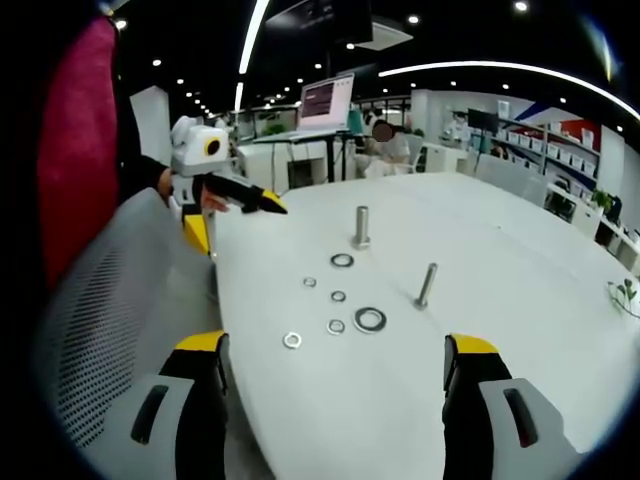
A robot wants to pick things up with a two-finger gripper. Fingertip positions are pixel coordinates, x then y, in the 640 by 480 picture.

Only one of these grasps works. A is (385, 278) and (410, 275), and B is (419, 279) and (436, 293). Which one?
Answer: B

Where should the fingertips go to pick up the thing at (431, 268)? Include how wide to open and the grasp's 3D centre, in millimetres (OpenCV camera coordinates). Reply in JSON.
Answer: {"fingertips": [[419, 279], [434, 294]], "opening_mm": 27, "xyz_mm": [109, 47, 213]}

